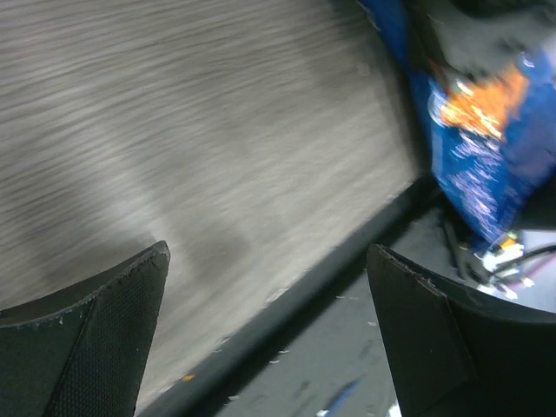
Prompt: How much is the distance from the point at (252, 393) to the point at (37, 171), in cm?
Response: It's about 15.4cm.

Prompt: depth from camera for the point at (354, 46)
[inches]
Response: The camera is 9.4in from the point at (354, 46).

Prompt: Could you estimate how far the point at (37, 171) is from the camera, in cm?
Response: Somewhere near 13.4cm.

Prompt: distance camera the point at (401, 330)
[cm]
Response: I'd say 11.2cm.

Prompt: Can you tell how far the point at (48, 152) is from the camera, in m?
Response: Its depth is about 0.136m.

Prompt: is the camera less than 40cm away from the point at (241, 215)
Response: Yes.

